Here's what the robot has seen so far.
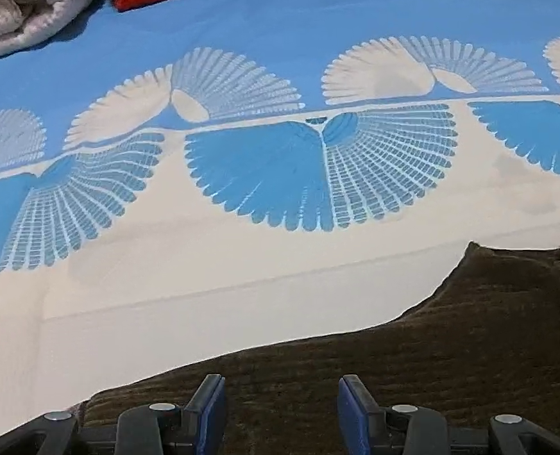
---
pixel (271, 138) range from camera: 47.0 cm
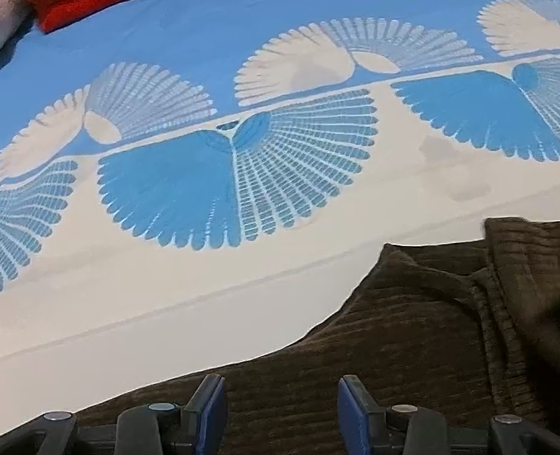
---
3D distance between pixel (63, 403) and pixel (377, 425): 27.7 cm
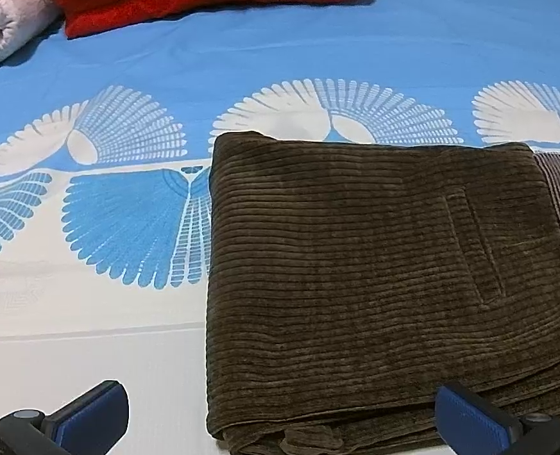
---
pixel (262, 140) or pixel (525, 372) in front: pixel (525, 372)
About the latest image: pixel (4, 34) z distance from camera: 68.2 cm
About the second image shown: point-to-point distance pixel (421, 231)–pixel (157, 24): 50.6 cm
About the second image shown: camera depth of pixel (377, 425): 10.0 cm
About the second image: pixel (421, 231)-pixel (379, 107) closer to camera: pixel (421, 231)
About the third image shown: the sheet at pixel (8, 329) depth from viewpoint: 35.2 cm
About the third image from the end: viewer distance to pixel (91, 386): 31.0 cm
